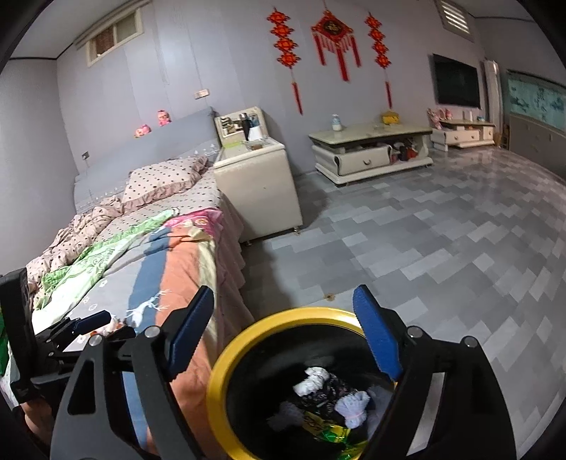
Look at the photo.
does the white tissue seen at (x=311, y=380) exceed 0.6 meters in distance from the camera
Reply YES or NO.
NO

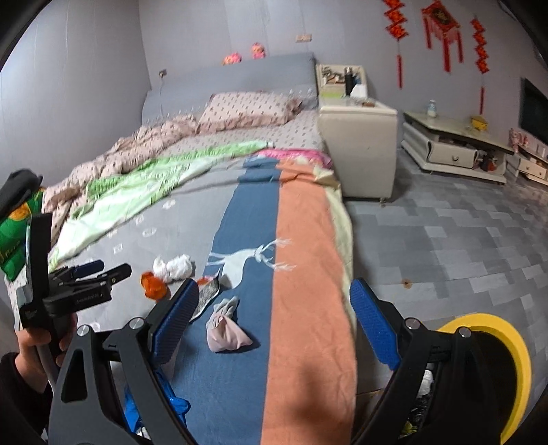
does the cream nightstand seen at (x=360, y=137) exceed 0.69 meters in distance from the camera
Reply YES or NO.
YES

